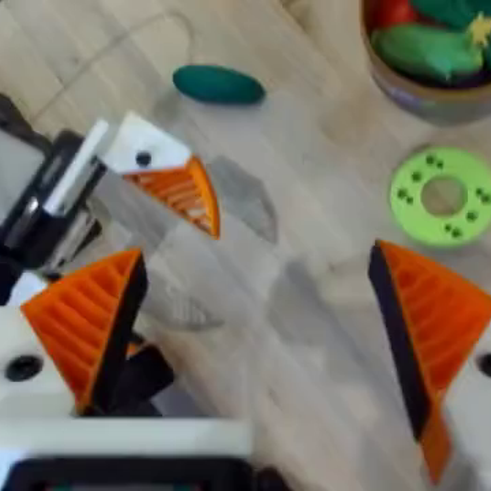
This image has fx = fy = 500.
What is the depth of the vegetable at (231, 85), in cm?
49.5
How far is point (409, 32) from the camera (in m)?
0.380
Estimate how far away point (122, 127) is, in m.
0.331
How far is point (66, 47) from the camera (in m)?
0.544
